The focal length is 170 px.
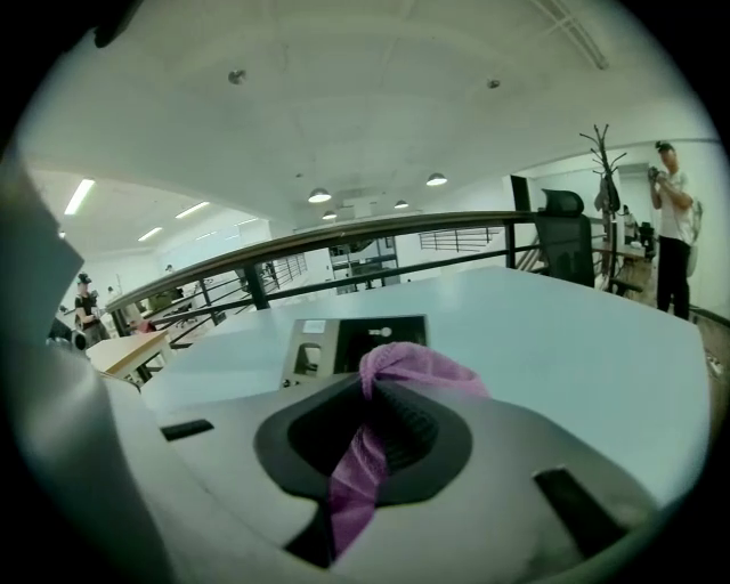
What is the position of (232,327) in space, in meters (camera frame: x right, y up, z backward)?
(-0.451, -0.134, -0.484)

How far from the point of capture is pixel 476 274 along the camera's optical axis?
2.056ft

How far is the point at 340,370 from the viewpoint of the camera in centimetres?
15.1

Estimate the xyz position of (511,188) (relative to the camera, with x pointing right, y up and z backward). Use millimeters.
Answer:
(3231, 2219, -2835)

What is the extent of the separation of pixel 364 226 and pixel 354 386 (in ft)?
2.26

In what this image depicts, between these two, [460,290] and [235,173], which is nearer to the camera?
[460,290]

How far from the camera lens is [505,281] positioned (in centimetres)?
48.9

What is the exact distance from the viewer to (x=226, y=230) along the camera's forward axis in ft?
12.95

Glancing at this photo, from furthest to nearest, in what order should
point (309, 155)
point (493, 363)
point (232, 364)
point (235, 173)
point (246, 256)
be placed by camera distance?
1. point (309, 155)
2. point (235, 173)
3. point (246, 256)
4. point (232, 364)
5. point (493, 363)

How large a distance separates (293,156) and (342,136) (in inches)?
43.46

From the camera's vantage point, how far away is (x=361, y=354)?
15.6cm

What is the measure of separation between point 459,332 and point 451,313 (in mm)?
85

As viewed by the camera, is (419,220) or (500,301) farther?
(419,220)

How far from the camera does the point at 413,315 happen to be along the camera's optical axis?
161 mm

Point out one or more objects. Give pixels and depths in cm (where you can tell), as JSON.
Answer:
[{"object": "cloth", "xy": [413, 367]}, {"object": "railing", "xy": [342, 233], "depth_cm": 68.7}, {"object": "person", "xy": [670, 222]}]

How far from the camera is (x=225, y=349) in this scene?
345 mm

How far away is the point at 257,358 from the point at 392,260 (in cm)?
679.7

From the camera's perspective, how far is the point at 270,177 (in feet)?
10.30
